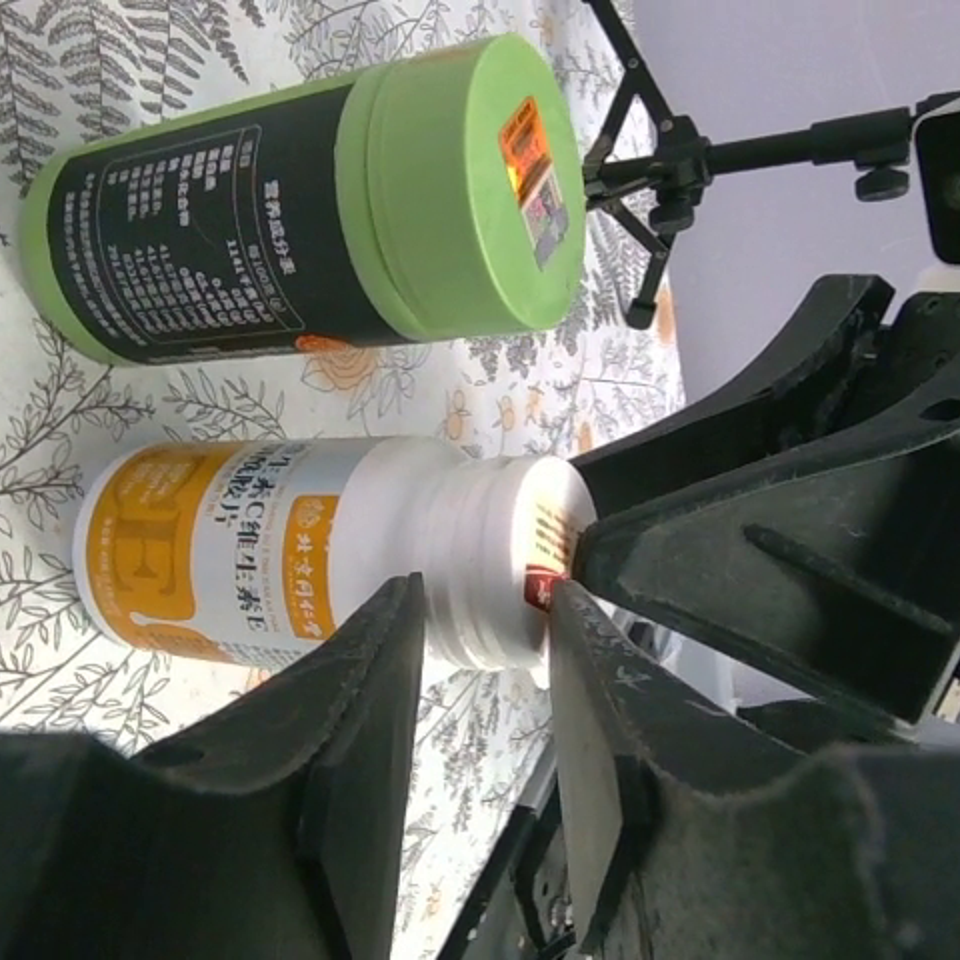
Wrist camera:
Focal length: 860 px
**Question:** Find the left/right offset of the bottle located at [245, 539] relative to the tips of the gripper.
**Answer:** Left 4.5cm

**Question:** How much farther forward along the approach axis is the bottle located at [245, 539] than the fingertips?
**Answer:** 1.6cm

